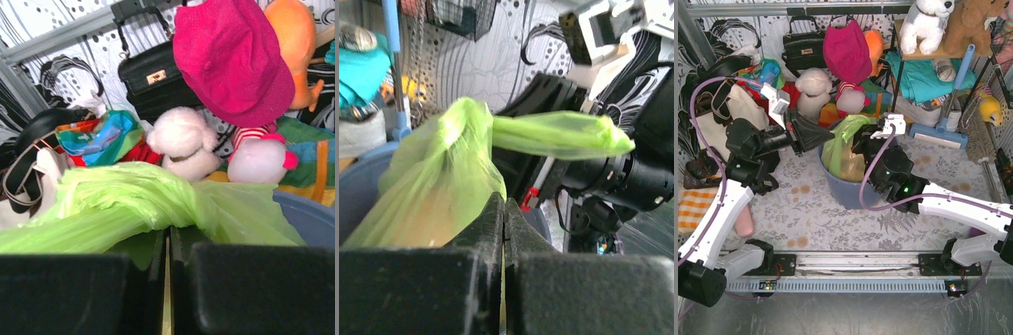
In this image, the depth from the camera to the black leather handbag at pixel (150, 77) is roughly 559 millimeters.
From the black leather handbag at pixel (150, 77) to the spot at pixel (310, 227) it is 438 millimeters.
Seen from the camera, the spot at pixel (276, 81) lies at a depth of 463 millimeters.
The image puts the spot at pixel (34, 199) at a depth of 634 millimeters.
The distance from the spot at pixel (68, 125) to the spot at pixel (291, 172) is 518 millimeters.
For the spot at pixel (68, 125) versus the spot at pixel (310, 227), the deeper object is the spot at pixel (68, 125).
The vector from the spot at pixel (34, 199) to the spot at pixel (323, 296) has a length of 691 millimeters.
